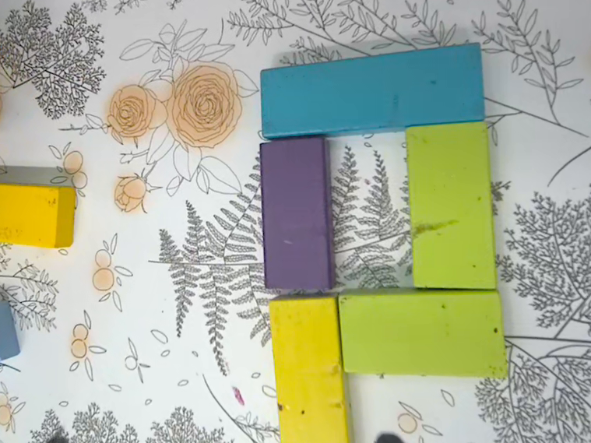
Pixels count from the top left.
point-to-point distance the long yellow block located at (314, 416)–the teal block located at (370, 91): 12.9 cm
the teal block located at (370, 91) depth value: 22.3 cm
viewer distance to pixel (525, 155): 22.7 cm
